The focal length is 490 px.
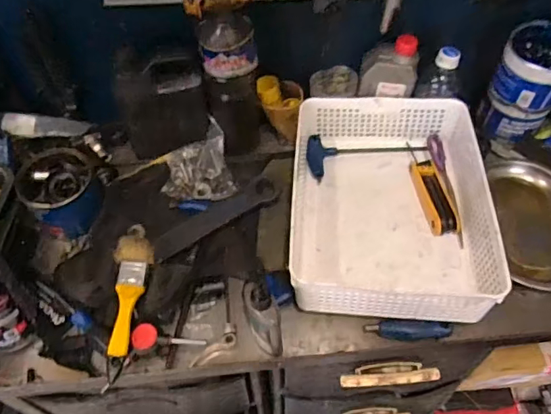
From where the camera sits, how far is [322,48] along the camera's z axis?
72.3cm

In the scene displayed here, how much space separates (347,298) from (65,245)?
16.37 inches

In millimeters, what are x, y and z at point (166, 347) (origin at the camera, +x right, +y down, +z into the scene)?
(-137, 176, 612)

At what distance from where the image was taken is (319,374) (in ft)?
2.802

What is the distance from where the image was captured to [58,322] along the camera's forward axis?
2.102 feet

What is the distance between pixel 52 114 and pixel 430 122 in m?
0.596

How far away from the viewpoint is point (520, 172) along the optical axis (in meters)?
0.741

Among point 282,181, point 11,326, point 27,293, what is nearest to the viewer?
point 11,326

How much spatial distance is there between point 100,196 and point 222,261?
23.5 centimetres

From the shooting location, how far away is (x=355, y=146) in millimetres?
793

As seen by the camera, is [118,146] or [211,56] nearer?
[211,56]

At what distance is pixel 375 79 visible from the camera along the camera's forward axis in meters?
0.728

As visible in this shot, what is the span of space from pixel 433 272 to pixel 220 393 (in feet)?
1.166

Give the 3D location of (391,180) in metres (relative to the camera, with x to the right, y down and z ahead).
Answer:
(0.175, -0.040, 0.738)

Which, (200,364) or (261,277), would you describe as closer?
(200,364)

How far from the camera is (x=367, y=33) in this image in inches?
28.04

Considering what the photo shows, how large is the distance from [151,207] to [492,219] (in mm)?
471

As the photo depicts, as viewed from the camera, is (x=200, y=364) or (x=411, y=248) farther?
(x=411, y=248)

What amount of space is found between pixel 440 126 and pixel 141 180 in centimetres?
46.9

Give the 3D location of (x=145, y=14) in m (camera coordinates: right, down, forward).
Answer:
(-0.176, -0.260, 0.645)

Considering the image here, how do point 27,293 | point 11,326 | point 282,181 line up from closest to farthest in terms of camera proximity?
point 11,326
point 27,293
point 282,181

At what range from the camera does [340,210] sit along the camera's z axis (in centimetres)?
71.0

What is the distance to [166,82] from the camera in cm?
70.2
